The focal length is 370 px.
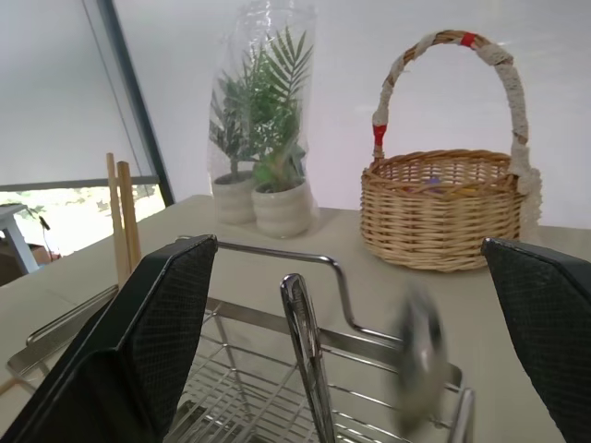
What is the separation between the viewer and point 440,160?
52.7 cm

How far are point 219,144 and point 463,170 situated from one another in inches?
15.35

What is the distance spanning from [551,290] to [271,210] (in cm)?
50.9

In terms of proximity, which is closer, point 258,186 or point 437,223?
point 437,223

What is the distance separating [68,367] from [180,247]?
3.4 cm

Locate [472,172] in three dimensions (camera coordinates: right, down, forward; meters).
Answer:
(0.252, -0.068, 0.503)

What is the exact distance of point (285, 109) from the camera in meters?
0.57

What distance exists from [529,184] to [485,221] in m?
0.07

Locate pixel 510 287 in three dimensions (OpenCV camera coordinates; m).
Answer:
(0.053, 0.016, 0.088)

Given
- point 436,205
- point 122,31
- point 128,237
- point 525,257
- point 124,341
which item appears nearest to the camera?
point 124,341

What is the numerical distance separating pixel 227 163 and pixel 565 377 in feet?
1.97

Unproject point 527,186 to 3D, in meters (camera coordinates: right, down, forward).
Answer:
(0.265, -0.038, 0.404)

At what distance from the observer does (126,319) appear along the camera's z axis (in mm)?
61

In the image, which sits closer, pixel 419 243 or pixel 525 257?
pixel 525 257

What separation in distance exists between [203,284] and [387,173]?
503mm

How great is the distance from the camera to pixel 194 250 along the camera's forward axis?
8.5cm

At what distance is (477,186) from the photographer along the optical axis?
39.1 cm

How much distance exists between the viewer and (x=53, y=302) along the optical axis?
0.53m

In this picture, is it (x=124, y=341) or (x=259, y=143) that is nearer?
(x=124, y=341)

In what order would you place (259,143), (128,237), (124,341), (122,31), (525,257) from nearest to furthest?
1. (124,341)
2. (525,257)
3. (128,237)
4. (259,143)
5. (122,31)

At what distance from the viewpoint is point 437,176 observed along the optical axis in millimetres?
532

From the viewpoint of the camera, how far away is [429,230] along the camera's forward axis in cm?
40.5

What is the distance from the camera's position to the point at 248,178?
614 millimetres
